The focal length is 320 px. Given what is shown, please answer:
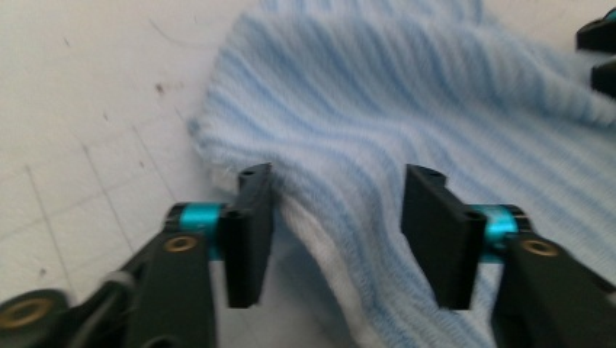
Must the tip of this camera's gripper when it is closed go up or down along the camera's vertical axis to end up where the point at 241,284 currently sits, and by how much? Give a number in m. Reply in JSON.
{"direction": "down", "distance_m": 0.018}

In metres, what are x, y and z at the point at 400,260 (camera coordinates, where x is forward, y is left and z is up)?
(0.100, -0.029, -0.027)

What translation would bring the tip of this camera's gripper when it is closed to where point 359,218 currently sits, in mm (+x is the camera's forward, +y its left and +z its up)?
(-15, -6, -6)

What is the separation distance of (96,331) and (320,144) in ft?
0.30

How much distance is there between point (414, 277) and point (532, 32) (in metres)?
0.24

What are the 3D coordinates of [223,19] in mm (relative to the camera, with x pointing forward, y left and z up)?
(188, 51, 93)

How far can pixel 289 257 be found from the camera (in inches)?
3.91

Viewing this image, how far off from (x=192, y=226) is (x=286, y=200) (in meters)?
0.03

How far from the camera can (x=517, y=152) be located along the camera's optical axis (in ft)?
0.52

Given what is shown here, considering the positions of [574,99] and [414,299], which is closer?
[414,299]

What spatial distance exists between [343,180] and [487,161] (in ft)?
0.28

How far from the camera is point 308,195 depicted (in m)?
0.10

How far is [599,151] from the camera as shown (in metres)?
0.17

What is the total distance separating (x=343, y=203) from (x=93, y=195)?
0.311 feet

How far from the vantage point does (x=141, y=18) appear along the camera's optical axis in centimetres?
17.9

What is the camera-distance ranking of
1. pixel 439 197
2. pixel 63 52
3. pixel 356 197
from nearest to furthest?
pixel 439 197, pixel 356 197, pixel 63 52

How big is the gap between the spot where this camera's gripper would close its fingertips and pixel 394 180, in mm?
26

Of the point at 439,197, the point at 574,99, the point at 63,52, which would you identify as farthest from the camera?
the point at 574,99

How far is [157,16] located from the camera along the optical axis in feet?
0.59

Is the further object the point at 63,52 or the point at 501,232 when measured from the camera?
the point at 63,52

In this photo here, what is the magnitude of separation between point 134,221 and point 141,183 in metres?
0.02

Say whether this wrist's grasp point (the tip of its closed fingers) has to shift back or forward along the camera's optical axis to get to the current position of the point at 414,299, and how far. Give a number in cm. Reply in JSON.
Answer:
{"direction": "back", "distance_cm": 2.0}

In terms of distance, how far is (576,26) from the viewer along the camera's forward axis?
0.25 meters

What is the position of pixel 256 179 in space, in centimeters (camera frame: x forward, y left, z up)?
(9.0, 1.5, -0.1)

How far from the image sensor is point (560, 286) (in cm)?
5.6

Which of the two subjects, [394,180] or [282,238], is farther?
[394,180]

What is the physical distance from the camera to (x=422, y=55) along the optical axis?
0.538 feet
